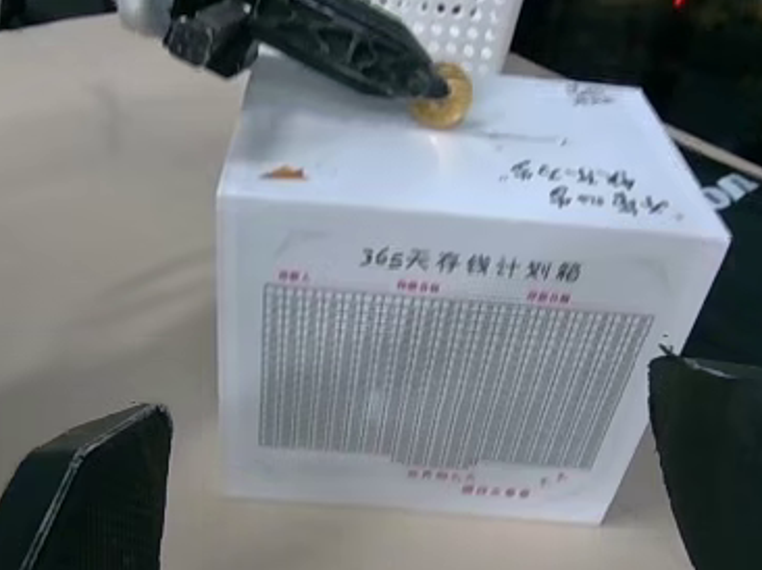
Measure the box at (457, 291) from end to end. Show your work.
Real size ≈ 16.4 cm
Edges: (218, 273), (698, 311)
Apparent size = sqrt((698 - 218)^2 + (311 - 273)^2) = 482 px
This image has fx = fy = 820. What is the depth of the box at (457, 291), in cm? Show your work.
Depth = focal length * real size / apparent size = 820 * 16.4 / 482 = 27.9 cm
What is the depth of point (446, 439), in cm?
31.9
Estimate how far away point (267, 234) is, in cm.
26.9
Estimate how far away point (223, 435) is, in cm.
32.5
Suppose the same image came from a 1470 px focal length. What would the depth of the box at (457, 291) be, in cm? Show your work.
Depth = focal length * real size / apparent size = 1470 * 16.4 / 482 = 50.0 cm
